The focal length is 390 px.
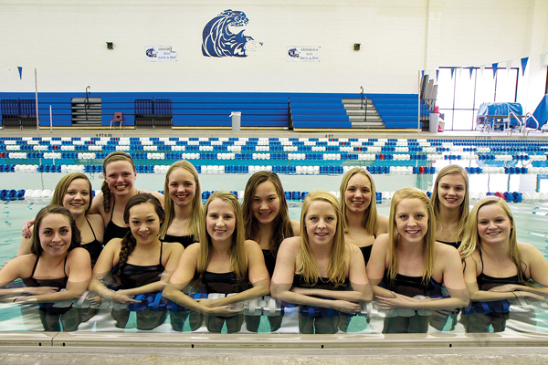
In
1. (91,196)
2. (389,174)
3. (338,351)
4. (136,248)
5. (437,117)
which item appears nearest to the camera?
(338,351)

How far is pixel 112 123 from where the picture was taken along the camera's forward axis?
13.6 m

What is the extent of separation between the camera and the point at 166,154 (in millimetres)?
8000

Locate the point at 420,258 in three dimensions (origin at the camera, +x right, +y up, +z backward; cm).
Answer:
(72, -38, -192)

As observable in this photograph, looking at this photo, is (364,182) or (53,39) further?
(53,39)

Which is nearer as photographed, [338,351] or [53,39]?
[338,351]

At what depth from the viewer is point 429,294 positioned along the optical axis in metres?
1.88

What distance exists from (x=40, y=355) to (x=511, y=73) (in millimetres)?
19293

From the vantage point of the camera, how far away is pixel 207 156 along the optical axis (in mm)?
7543

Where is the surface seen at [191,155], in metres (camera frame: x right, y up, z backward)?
(-1.58, 0.51, -7.43)

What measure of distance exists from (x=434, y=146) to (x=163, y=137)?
7.46 m

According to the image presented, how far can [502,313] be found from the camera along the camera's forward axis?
182cm

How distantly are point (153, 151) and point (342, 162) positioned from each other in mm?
4227

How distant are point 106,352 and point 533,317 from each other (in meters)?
1.85

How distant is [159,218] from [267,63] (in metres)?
12.7

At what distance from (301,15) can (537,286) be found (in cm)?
1343

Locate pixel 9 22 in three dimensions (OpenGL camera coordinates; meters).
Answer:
(-9.09, 5.51, -13.39)

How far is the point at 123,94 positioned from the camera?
45.3 feet

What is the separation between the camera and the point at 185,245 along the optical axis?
7.84 feet

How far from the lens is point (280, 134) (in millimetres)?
11961

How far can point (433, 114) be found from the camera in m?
13.1

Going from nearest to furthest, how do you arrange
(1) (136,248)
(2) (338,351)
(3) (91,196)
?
1. (2) (338,351)
2. (1) (136,248)
3. (3) (91,196)

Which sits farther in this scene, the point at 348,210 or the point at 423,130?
the point at 423,130
